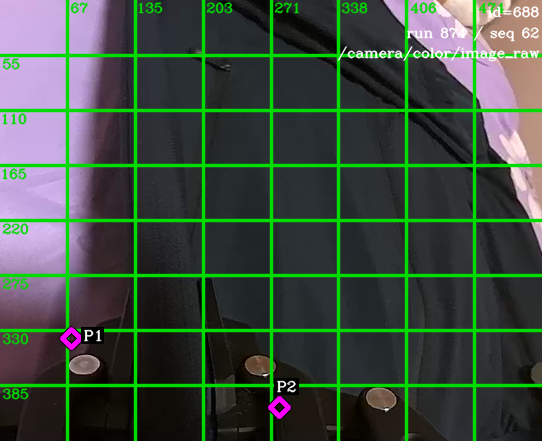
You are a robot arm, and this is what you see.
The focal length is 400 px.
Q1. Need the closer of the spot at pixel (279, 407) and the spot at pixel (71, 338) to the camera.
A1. spot at pixel (279, 407)

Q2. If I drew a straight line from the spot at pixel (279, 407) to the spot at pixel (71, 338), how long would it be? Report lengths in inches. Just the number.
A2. 4.0

